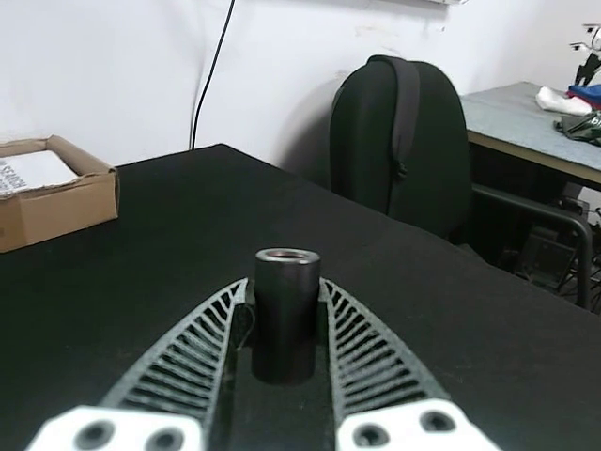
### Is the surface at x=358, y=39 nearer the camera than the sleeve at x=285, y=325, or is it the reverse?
Going with the sleeve at x=285, y=325.

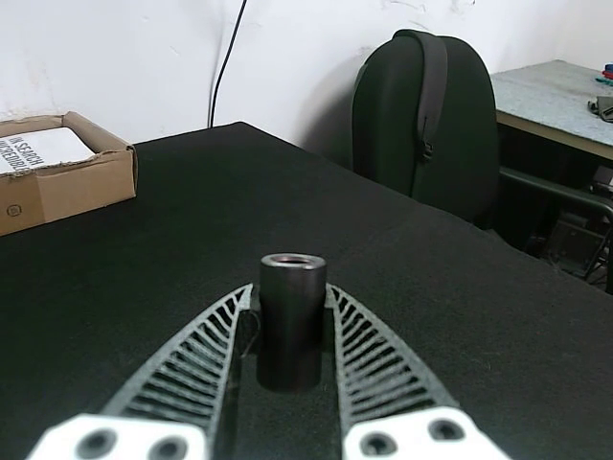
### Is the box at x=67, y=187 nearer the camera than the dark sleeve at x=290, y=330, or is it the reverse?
Going with the dark sleeve.

